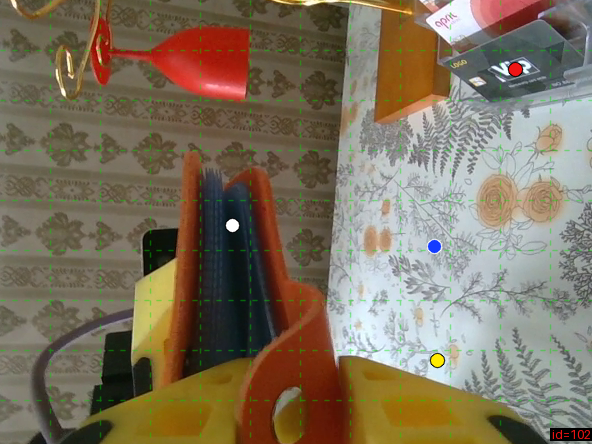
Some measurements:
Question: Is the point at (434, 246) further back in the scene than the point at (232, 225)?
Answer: yes

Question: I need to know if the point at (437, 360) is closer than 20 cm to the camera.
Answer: no

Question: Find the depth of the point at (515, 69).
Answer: 24.3 cm

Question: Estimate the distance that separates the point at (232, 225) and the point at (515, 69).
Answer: 23.0 cm

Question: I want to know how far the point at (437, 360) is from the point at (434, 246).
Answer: 10.2 cm

